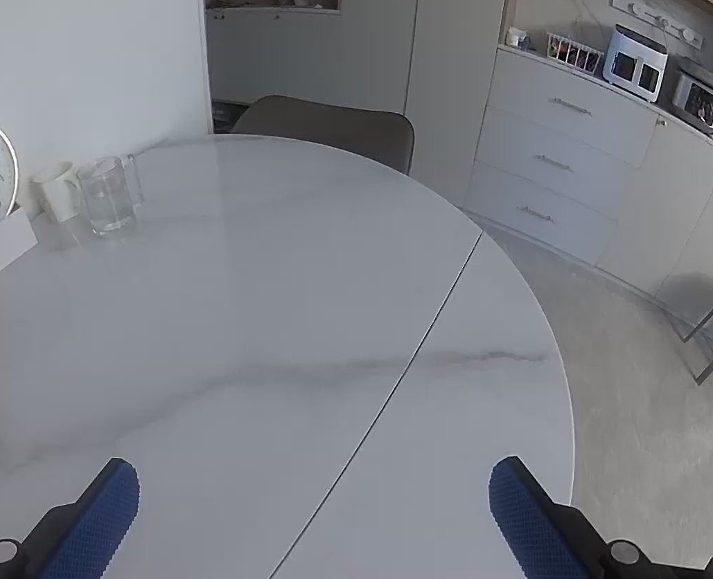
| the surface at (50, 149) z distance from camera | 67.6 cm |
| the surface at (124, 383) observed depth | 43.3 cm |
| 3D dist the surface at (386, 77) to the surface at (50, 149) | 168.5 cm |
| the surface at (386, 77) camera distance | 196.4 cm |
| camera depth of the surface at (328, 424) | 42.9 cm |
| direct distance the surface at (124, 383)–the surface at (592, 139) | 201.2 cm |
